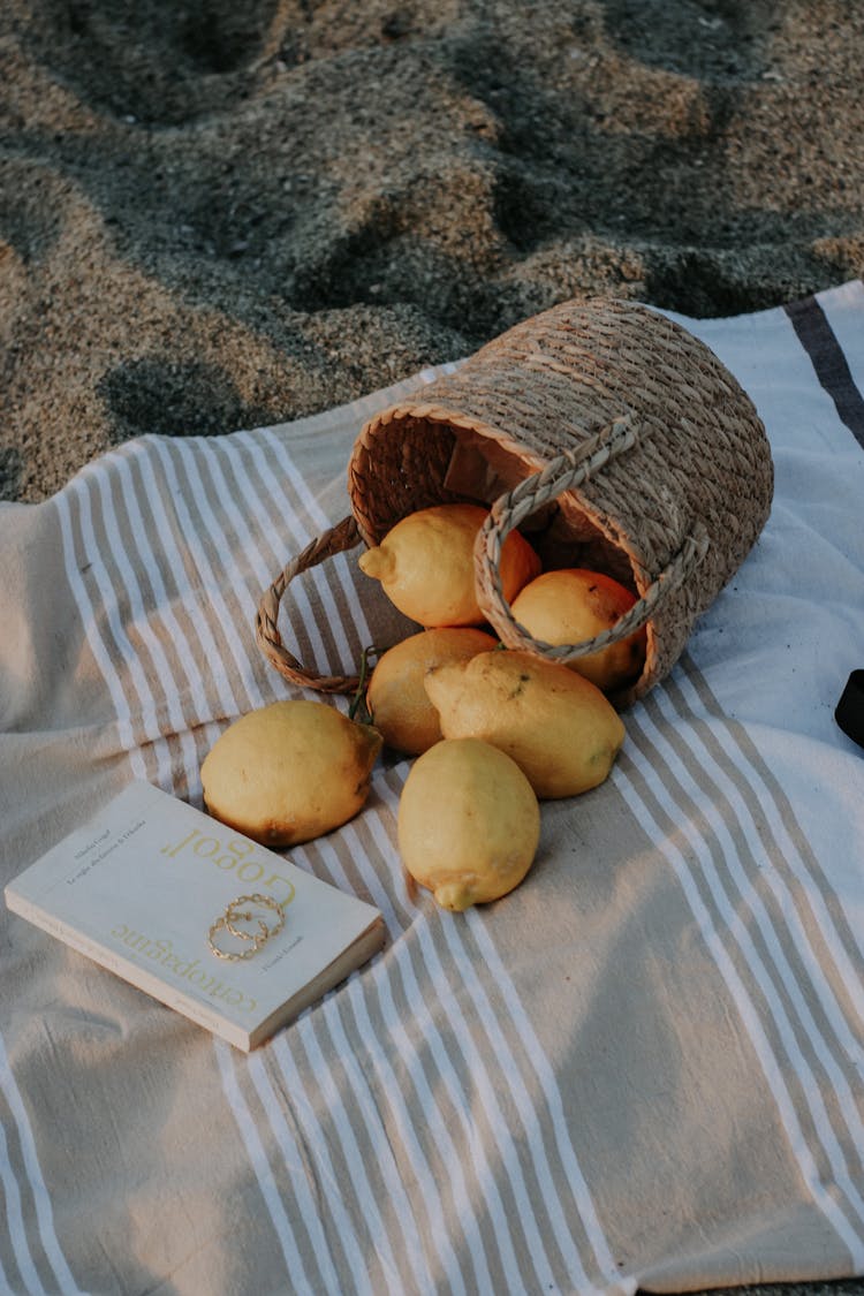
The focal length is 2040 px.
Question: Need depth of the lemon stem from the camera.
Answer: About 1.226 metres from the camera.

Question: Need depth of the basket handle located at (531, 504) from the camera.
Answer: About 1.121 metres from the camera.

Question: Need depth of the point at (146, 1016) from the camera.
Answer: About 1.116 metres from the camera.

Question: Need depth of the yellow lemon located at (531, 718) from the camera.
Answer: About 1.149 metres from the camera.

Question: Need depth of the gold jewelry on book located at (240, 932) from the camera.
Answer: About 1.123 metres from the camera.

Question: Need depth of the woven straw basket located at (571, 474) from the camera.
Answer: About 1.135 metres from the camera.

